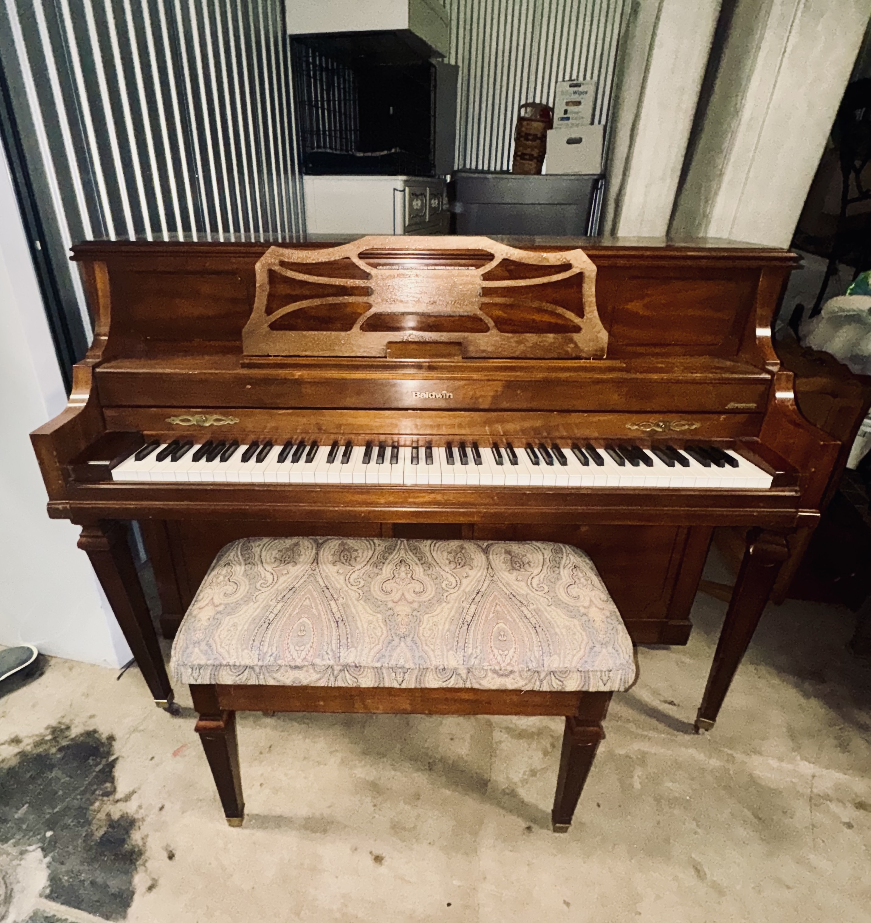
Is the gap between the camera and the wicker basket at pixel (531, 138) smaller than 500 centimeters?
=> Yep
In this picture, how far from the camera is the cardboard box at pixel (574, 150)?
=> Depth: 265.8 centimeters.
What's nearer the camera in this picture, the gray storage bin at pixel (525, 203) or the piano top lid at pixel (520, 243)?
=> The closer one is the piano top lid.
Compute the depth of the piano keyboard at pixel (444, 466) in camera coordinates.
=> That's 128.3 centimeters.
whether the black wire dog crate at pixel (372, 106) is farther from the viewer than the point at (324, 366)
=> Yep
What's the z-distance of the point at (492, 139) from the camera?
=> About 299.9 centimeters.
